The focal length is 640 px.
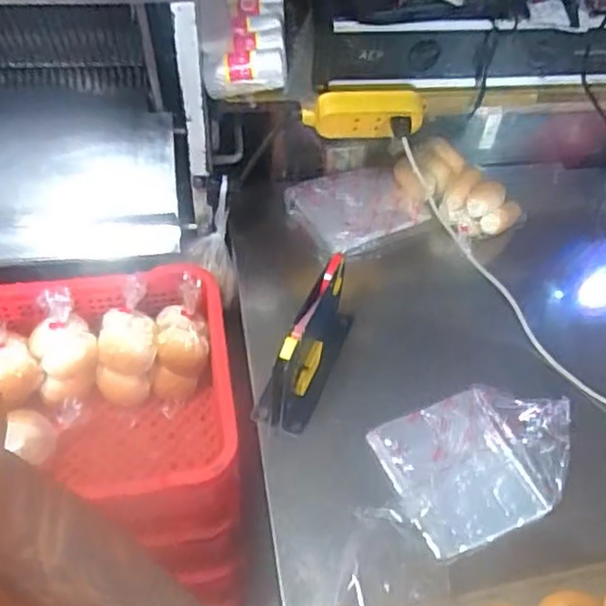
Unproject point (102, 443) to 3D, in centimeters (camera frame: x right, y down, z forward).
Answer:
(-33.8, 24.0, 105.3)

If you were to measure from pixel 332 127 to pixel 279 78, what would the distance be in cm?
9.8

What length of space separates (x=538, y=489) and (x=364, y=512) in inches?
8.59

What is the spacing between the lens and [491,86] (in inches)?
38.16

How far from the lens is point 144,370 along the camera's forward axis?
1.017m

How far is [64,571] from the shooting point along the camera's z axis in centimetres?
39.7

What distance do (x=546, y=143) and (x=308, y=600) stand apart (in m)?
0.883

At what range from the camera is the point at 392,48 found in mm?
904

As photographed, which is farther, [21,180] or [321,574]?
[21,180]

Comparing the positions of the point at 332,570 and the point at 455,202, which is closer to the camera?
the point at 332,570

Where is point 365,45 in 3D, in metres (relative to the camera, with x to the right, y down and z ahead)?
(0.080, -0.331, 0.894)

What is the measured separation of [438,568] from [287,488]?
0.203 m

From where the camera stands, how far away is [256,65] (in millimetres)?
890

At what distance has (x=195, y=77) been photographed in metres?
0.855

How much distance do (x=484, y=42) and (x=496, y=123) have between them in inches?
9.12

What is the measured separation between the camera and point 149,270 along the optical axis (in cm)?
98.7

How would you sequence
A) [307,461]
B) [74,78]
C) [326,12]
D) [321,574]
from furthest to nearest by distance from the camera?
1. [74,78]
2. [326,12]
3. [307,461]
4. [321,574]

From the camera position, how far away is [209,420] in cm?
103.6

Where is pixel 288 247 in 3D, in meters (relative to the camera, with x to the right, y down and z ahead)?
(-0.025, -0.086, 1.079)

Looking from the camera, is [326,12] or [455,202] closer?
[326,12]

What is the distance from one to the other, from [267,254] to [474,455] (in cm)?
49.7

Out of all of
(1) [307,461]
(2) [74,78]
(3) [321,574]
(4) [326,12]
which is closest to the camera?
(3) [321,574]

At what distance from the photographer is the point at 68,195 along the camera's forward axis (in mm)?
1004
